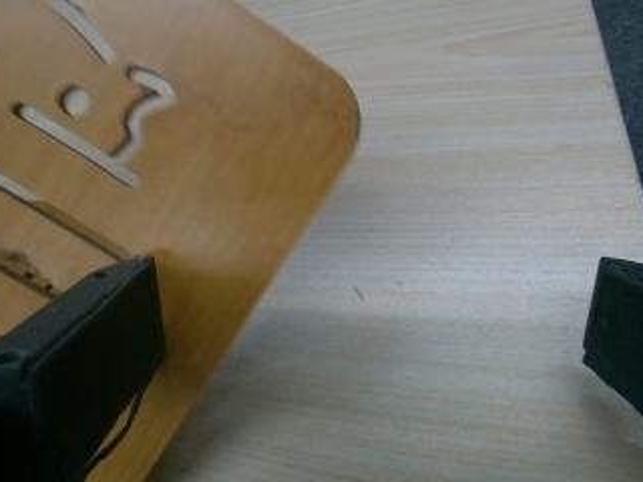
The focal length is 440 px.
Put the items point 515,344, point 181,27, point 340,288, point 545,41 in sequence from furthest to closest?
1. point 545,41
2. point 340,288
3. point 515,344
4. point 181,27

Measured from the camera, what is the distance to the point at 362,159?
0.16m

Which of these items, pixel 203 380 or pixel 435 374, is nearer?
pixel 203 380

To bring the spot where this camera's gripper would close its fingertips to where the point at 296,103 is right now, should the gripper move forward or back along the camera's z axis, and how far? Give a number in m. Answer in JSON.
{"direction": "back", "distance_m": 0.029}

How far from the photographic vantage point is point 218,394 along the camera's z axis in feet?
0.40

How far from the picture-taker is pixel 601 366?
7.8 cm

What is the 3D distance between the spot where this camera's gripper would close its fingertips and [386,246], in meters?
0.03

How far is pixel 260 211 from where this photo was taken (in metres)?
0.09

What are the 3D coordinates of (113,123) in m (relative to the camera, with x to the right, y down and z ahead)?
(-0.038, -0.022, 0.081)

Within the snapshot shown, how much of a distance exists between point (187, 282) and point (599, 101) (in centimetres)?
14.5

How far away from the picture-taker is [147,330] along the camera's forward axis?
0.252ft

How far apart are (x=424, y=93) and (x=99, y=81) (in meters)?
0.13

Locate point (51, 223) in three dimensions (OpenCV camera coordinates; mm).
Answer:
(-51, -3, 84)

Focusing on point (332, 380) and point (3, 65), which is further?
point (332, 380)

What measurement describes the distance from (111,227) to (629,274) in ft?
0.31

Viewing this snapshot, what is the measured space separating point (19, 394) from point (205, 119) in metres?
0.05

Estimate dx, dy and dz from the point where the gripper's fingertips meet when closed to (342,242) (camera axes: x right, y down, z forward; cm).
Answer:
(-0.5, -0.6, 2.9)

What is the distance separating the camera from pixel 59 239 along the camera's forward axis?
0.278 feet

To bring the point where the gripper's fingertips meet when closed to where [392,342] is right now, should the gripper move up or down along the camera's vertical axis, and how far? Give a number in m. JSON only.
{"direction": "down", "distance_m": 0.021}

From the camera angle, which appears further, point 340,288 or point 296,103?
point 340,288

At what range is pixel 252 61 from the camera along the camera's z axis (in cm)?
8.1

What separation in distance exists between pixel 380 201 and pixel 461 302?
1.77 inches

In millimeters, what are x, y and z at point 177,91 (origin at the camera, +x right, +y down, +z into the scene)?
(-26, -28, 81)

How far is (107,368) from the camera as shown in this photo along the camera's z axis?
0.215 feet

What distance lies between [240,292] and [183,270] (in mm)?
12

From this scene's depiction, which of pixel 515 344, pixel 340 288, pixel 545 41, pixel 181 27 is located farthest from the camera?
pixel 545 41

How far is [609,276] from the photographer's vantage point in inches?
2.94
